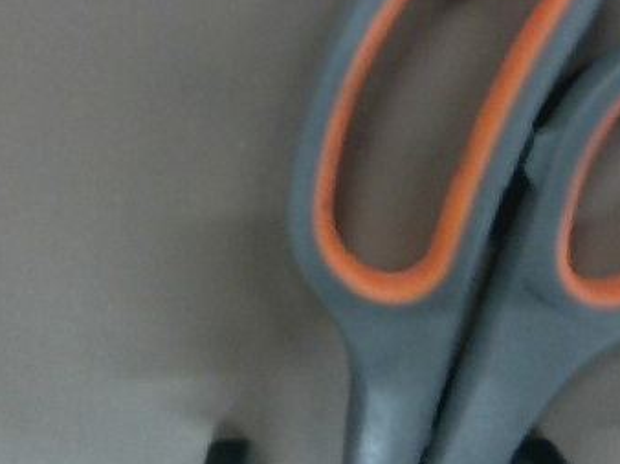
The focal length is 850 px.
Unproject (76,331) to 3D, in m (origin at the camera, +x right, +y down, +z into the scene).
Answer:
(-0.040, 0.017, 0.149)

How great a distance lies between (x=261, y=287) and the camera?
14.7cm

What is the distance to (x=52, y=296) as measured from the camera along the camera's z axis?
148mm

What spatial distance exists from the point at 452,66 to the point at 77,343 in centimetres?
8.0

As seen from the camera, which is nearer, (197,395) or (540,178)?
(540,178)

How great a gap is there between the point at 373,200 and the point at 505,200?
0.022 m

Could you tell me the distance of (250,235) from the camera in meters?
0.145

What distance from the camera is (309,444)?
153mm

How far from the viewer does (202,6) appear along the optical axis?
0.137 m

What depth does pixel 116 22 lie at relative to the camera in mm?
138

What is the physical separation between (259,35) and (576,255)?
0.212ft

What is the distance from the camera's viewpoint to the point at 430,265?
135 millimetres

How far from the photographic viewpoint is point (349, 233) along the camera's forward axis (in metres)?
0.144

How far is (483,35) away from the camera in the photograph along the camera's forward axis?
0.137 m

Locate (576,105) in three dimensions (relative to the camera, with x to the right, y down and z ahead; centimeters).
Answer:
(4.0, -1.9, 12.8)

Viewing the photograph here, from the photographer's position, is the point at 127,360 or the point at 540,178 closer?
the point at 540,178

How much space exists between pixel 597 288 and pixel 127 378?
8.0 centimetres

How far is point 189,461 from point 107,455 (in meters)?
0.015

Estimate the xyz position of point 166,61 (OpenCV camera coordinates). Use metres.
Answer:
(-0.024, -0.028, 0.139)
